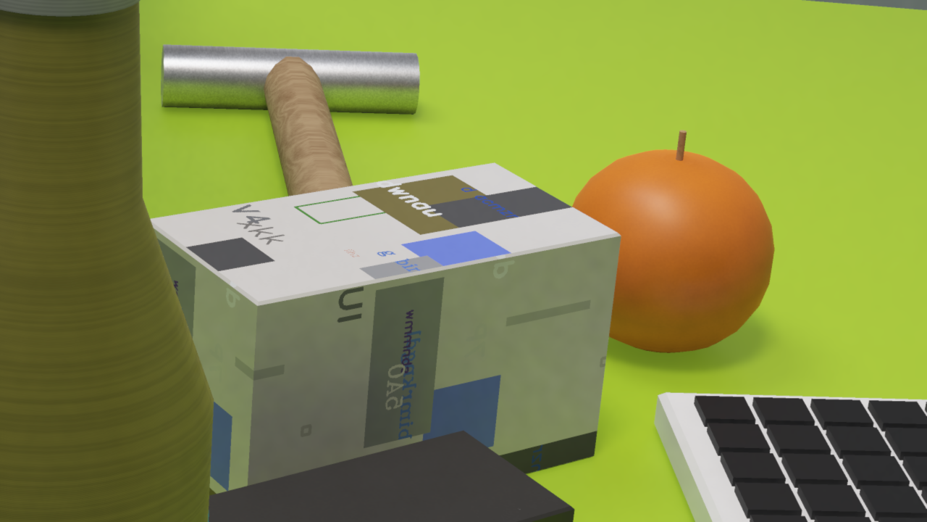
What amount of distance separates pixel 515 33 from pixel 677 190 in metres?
0.38

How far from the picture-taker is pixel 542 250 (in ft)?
2.14

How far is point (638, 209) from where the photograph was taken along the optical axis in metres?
0.74

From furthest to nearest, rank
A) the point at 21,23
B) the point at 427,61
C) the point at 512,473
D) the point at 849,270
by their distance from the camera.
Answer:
1. the point at 427,61
2. the point at 849,270
3. the point at 512,473
4. the point at 21,23

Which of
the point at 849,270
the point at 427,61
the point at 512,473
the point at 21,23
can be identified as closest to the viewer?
the point at 21,23

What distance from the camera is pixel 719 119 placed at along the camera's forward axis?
1.01m

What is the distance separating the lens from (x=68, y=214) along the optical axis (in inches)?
14.62

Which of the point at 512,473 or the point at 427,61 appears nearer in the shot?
the point at 512,473

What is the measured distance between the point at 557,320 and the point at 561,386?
0.076ft

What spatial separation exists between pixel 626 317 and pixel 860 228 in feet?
0.62

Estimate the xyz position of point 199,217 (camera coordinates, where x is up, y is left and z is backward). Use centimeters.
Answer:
(1.3, 7.7, -65.2)

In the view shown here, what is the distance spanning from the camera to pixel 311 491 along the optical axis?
1.955 ft

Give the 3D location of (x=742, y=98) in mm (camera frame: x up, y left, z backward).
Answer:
(76, -131, -1048)

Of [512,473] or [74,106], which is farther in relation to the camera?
[512,473]

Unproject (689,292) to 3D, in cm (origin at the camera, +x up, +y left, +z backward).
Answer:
(-1.0, -7.5, -73.9)

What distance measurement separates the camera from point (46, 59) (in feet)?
1.19

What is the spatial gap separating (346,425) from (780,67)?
52.2cm

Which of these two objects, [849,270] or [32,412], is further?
[849,270]

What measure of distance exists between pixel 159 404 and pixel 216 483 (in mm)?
255

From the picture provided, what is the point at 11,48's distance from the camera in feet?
1.19

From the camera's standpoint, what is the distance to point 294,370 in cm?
61.5

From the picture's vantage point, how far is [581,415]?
688mm

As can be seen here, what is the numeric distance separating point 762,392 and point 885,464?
0.279ft
